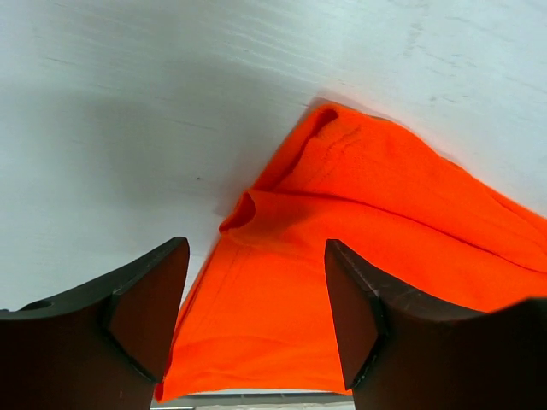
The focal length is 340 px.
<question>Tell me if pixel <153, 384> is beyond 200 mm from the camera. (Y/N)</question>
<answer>N</answer>
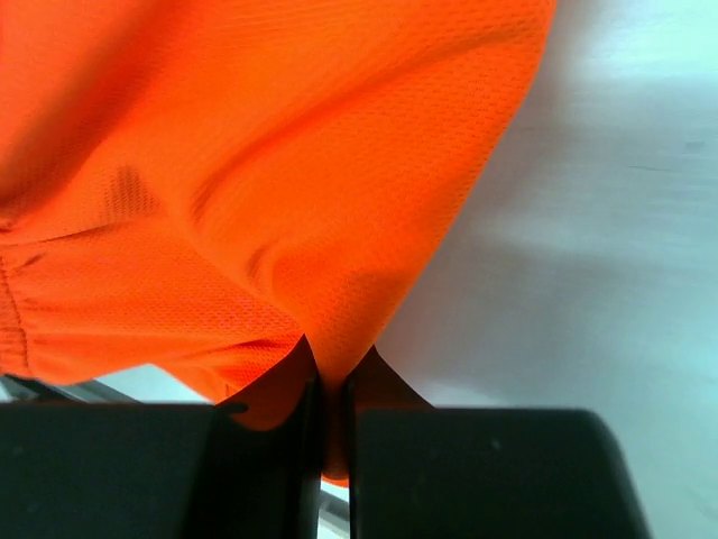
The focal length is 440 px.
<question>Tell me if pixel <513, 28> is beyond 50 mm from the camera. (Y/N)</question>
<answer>Y</answer>
